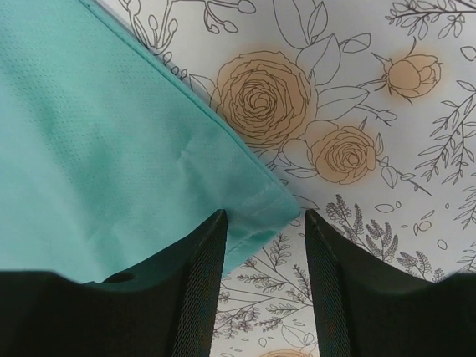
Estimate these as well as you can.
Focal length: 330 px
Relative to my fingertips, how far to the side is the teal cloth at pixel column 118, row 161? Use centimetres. 6.3 cm to the left
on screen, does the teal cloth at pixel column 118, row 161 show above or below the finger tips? above
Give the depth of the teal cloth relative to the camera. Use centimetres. 14.0 cm
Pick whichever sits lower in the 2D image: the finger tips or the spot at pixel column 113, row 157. the finger tips
